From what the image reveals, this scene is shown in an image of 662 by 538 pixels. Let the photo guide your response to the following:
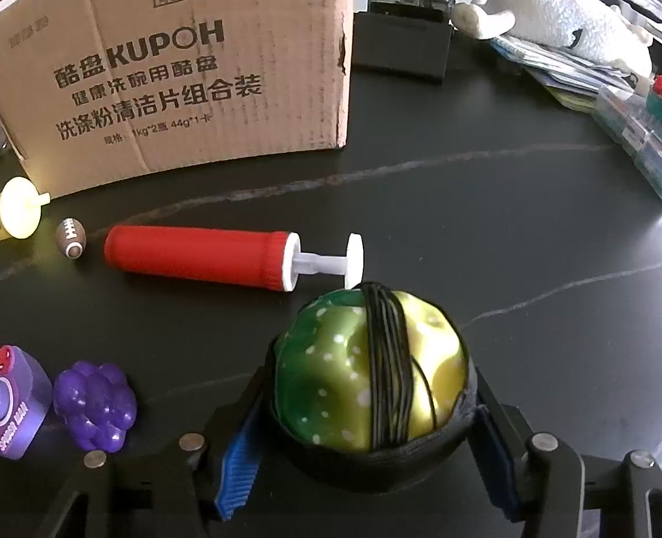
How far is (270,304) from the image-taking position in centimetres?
15.3

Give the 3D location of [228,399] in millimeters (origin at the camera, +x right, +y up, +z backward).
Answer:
(-42, -51, -129)

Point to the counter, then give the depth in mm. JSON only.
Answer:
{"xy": [550, 249], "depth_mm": 168}

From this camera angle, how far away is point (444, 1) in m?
0.280

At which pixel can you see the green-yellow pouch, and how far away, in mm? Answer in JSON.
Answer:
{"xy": [373, 369], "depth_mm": 75}

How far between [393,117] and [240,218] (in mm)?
139

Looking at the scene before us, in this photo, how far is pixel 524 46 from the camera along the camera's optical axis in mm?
300

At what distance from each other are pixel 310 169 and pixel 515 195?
0.128 m

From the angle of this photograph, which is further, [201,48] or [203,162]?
[203,162]

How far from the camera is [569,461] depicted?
55mm

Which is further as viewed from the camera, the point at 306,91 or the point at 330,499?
the point at 306,91

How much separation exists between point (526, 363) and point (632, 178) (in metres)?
0.227

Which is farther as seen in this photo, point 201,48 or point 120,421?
point 201,48

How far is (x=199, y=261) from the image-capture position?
0.147 m

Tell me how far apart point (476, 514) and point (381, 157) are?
199mm

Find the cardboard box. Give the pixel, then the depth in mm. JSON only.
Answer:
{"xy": [178, 60], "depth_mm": 146}

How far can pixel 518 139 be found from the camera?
0.231m

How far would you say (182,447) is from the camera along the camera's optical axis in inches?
2.75

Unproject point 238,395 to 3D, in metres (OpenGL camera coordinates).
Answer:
(-0.038, -0.049, -0.130)

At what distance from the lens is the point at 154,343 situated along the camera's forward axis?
0.469 ft
